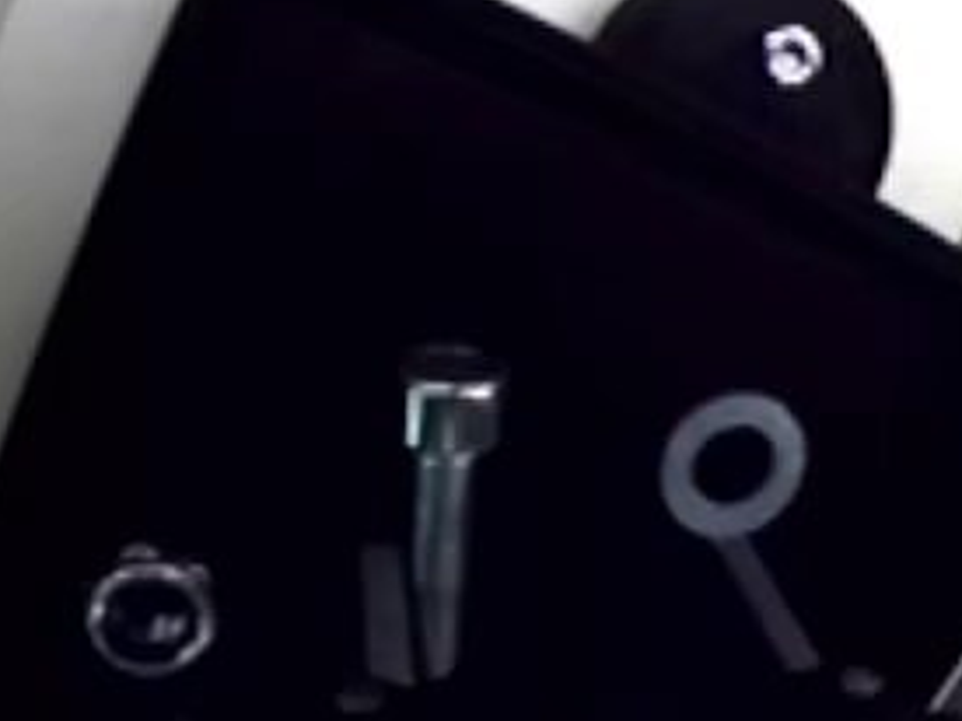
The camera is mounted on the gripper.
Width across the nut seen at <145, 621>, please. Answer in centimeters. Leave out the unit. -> 1.8
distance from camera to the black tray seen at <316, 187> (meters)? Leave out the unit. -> 0.168
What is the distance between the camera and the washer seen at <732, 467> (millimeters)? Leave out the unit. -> 193
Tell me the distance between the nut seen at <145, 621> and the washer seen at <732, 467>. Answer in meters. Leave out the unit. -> 0.089
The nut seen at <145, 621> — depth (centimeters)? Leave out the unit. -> 19.0
